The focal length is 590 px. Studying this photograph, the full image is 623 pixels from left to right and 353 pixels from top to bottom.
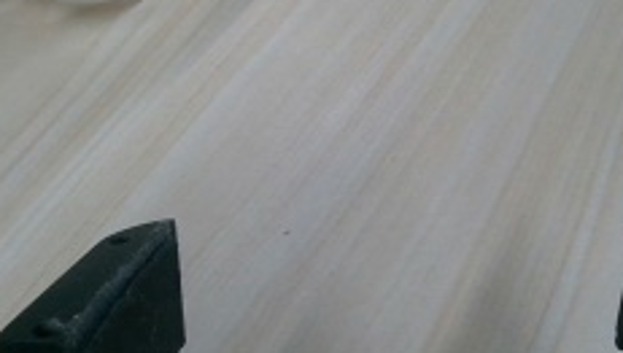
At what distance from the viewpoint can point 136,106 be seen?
0.17 meters

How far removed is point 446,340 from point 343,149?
5.7 cm

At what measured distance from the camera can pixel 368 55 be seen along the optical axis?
0.17 metres

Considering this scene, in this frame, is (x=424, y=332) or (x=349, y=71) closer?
(x=424, y=332)

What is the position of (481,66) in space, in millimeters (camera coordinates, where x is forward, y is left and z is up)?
(173, -51, 33)

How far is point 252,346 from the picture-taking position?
5.11 inches

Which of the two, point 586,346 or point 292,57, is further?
point 292,57

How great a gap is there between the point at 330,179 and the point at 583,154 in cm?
7.0

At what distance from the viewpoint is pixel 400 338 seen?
13.0cm

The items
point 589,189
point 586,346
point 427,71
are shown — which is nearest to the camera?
point 586,346

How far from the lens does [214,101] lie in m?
0.17

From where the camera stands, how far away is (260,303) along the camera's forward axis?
0.14m

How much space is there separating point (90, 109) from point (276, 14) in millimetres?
62

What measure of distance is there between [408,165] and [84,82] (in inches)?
3.71

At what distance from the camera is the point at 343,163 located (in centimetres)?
15.5

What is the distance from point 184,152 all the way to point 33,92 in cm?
4.8

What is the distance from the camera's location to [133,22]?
0.18m

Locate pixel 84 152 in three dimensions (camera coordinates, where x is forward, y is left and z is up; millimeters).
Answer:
(159, 59, 6)

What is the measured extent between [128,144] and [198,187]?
0.02 meters

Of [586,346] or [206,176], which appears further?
[206,176]

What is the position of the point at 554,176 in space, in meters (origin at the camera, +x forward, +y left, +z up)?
(0.152, -0.065, 0.000)

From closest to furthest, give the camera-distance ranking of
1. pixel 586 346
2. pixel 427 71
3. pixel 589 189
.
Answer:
pixel 586 346 → pixel 589 189 → pixel 427 71

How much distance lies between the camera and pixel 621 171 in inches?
6.00
